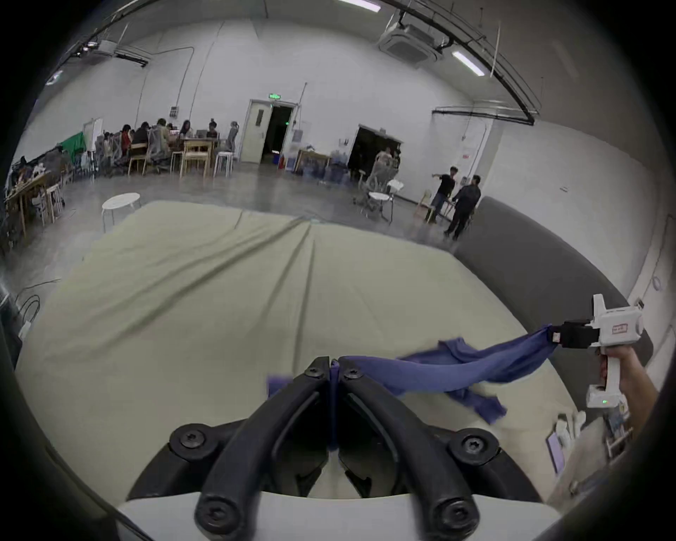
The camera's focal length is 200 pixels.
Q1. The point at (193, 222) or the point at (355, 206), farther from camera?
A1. point at (355, 206)

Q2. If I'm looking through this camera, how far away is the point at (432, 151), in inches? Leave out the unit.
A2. 242.5

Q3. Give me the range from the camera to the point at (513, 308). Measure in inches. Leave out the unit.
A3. 32.9

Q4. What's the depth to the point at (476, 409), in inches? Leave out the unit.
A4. 13.4

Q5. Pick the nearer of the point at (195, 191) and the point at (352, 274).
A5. point at (352, 274)

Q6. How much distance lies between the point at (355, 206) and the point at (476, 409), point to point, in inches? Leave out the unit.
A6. 153.9

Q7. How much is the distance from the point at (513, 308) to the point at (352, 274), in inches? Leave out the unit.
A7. 38.2

